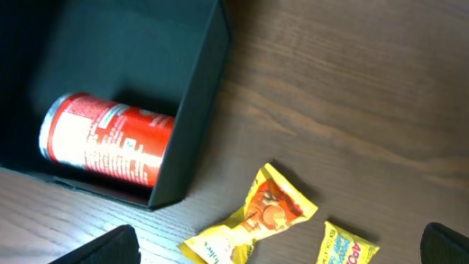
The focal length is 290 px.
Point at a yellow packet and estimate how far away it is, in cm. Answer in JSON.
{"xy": [276, 208], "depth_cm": 26.3}
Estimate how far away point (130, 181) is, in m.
0.242
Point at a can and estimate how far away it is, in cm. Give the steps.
Pixel: (104, 136)
Edges: (44, 120), (163, 153)
Size in pixels = sqrt((163 - 44)^2 + (153 - 120)^2) = 123 px
Real size ≈ 10.0 cm
Depth = focal length * real size / size in pixels = 290 * 10.0 / 123 = 23.6 cm
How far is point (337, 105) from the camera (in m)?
0.313
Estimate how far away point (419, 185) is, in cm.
30.5
